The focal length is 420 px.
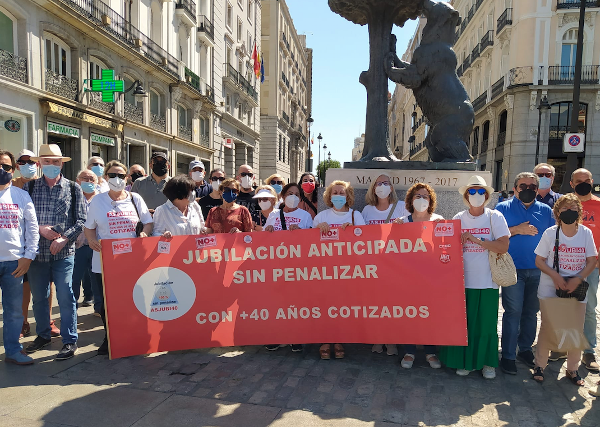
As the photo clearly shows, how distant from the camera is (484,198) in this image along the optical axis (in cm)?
379

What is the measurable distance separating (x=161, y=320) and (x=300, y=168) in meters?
76.5

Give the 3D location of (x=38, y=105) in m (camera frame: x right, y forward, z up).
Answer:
(-8.33, 13.34, 3.45)

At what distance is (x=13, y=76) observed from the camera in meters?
12.3

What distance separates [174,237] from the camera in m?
4.13

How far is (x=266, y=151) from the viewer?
4556 cm

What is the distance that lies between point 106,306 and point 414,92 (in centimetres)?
492

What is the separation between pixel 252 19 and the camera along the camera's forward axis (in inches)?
1502

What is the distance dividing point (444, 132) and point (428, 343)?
3.11 m

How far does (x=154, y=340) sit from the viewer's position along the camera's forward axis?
4.06 metres

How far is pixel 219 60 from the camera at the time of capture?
29.7 m

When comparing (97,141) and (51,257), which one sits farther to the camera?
(97,141)

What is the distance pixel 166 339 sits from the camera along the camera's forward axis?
13.4 ft

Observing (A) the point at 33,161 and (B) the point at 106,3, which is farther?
(B) the point at 106,3

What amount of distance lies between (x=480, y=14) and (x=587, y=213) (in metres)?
35.0

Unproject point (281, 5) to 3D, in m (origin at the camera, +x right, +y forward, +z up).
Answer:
(-2.10, 46.75, 23.22)

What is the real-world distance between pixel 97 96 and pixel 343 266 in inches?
625

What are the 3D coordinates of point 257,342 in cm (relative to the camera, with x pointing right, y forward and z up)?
(-42, 411, -127)

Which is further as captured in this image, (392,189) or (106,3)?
(106,3)

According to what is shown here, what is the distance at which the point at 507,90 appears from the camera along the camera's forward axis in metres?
26.9

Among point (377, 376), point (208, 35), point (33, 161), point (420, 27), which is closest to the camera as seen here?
point (377, 376)

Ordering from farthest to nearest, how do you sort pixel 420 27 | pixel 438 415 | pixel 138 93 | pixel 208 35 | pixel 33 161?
pixel 420 27
pixel 208 35
pixel 138 93
pixel 33 161
pixel 438 415

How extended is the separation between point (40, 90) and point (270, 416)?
546 inches
